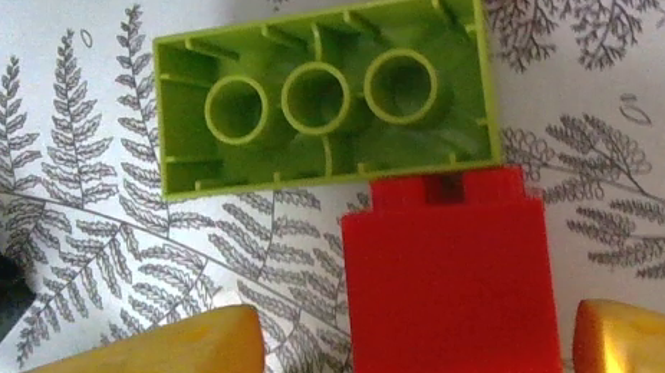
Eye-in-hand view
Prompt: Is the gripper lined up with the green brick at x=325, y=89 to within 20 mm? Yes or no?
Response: No.

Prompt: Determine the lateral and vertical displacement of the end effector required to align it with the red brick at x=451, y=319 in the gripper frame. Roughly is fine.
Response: Right by 5 mm and up by 9 mm.

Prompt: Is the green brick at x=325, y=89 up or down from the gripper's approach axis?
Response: Up.

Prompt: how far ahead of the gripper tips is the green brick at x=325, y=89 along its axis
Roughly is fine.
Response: 40 mm.

